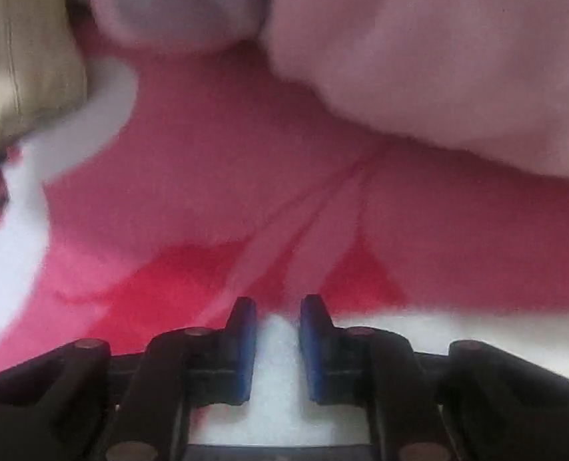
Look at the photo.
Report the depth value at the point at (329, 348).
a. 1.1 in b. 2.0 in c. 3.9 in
c
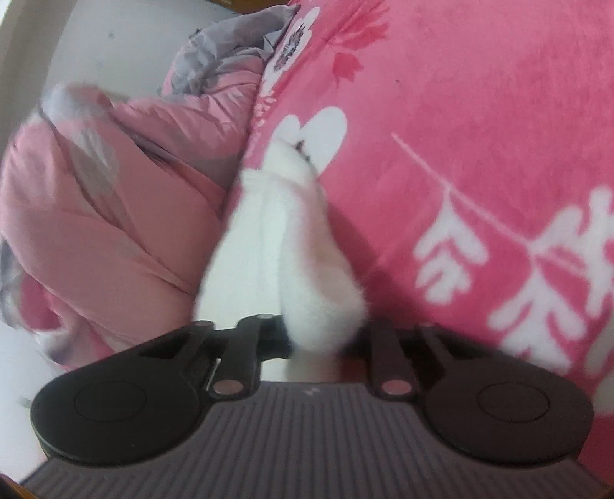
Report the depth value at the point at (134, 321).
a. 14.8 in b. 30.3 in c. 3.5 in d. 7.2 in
a
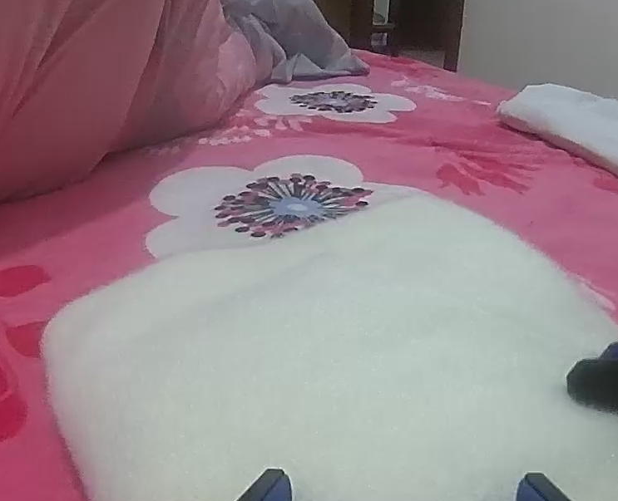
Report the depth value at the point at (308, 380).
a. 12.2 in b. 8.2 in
b
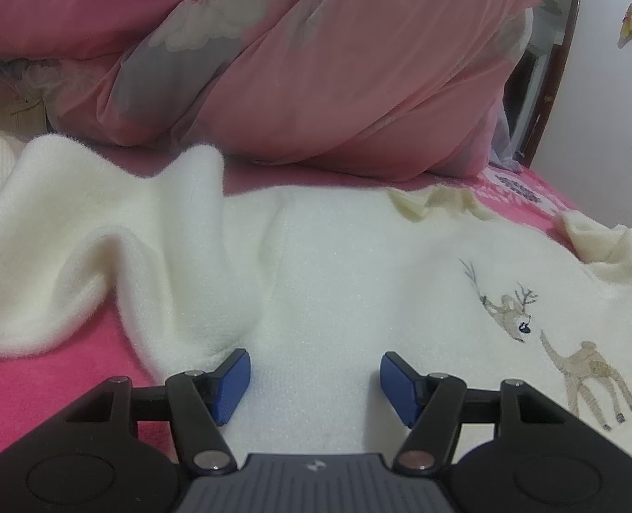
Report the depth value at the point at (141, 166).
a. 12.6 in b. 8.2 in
a
